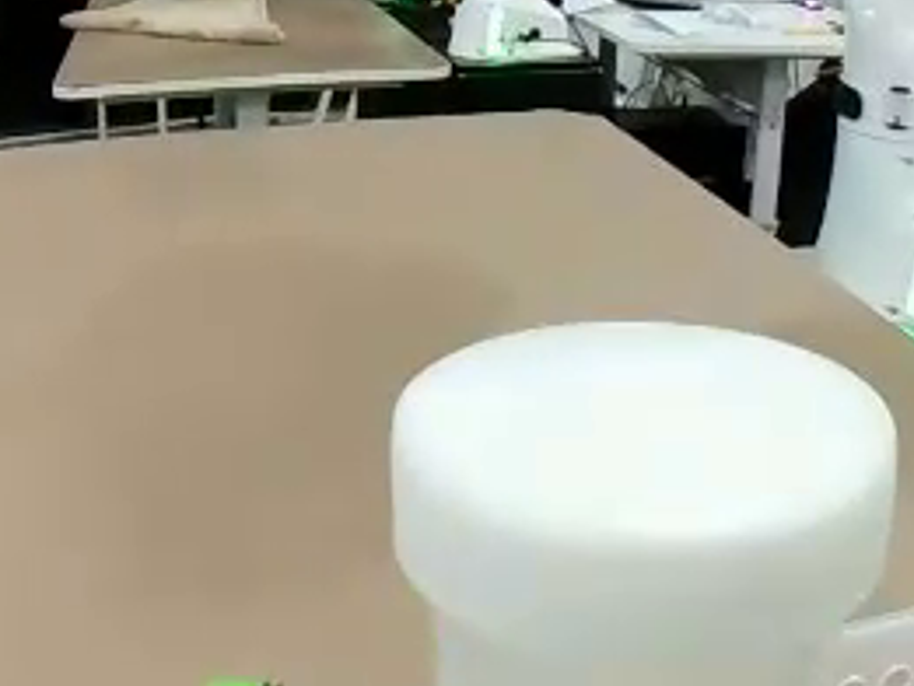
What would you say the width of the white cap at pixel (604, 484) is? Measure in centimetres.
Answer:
~4.6 cm
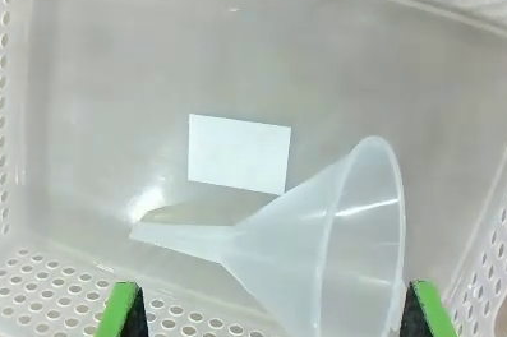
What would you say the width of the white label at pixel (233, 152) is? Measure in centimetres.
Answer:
~3.4 cm
